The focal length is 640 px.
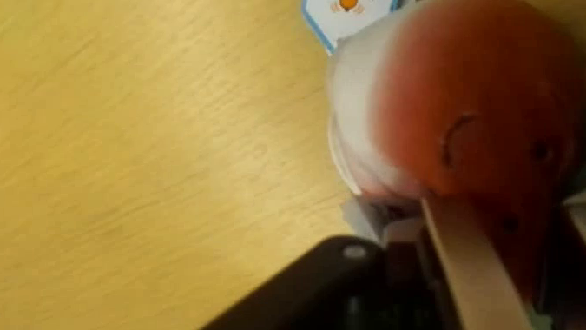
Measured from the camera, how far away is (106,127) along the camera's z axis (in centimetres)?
29.8

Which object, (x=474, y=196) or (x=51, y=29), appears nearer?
(x=474, y=196)

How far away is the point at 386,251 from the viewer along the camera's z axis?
124mm

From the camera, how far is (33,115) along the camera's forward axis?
322 mm

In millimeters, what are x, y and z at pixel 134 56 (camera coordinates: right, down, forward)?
(-64, -45, 269)

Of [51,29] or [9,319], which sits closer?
[51,29]

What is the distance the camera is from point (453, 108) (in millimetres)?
127

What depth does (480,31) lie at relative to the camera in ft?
0.427

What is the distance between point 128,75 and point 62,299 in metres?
0.171

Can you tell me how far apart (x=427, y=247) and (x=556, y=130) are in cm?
3.8

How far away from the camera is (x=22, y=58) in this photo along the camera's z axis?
30.6 cm

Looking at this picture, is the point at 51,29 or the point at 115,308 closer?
the point at 51,29

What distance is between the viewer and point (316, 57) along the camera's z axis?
224mm

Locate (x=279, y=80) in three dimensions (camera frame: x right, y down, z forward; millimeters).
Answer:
(-5, -32, 237)

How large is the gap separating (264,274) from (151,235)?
63 millimetres

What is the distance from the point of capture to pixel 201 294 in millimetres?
321

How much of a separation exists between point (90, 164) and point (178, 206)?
5.1 cm
